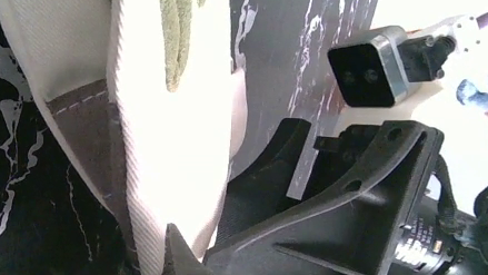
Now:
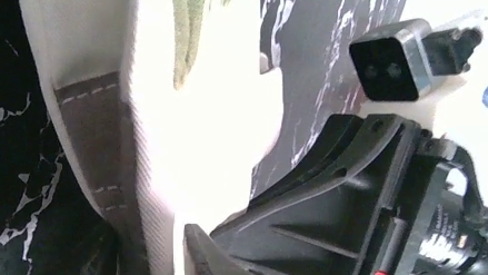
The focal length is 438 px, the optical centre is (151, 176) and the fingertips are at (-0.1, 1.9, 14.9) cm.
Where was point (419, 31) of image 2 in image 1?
[394, 38]
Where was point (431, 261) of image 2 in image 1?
[407, 265]
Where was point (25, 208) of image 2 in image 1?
out of view
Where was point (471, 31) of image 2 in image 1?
[445, 38]
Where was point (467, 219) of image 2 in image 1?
[442, 224]
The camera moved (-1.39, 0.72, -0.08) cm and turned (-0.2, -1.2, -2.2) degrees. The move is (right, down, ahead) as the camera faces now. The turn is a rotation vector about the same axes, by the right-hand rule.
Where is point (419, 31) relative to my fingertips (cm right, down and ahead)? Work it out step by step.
Match in image 1: (394, 38)
Lens distortion: small
Without the rotation = (394, 38) rotated by (0.2, 1.2, 2.2) degrees = (412, 44)
Parallax in y = 44 - 31 = 13 px
Pixels from centre = 44 - 176 = -132 px
Depth = (focal length × move down - pixels from centre × move ahead) / parallax = (438 × 0.72 - (-132) × (-0.08)) / 13 = (315.36 - 10.56) / 13 = 304.8 / 13 = 23.4 cm
Right of the camera ≈ 14.6 cm
Down from the camera ≈ -7.9 cm
Offset = (right, down, depth) - fingertips = (14.6, -7.9, 23.4) - (-0.1, 1.9, 14.9) = (14.7, -9.8, 8.5) cm
Would the fingertips close on that exact spot? no
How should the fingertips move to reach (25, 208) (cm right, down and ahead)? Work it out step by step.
Match in image 1: out of view, so can't triangulate
Depth by eye ≈ 14.9 cm
Right of the camera = (x - centre x) × depth / focal length = (25 - 151) × 14.9 / 438 = -4.3 cm
Down from the camera = (y - centre y) × depth / focal length = (208 - 176) × 14.9 / 438 = 1.1 cm
Offset = (right, down, depth) - fingertips = (-4.3, 1.1, 14.9) - (-0.1, 1.9, 14.9) = (-4.2, -0.8, 0.0) cm
Would the fingertips close on that exact spot? maybe
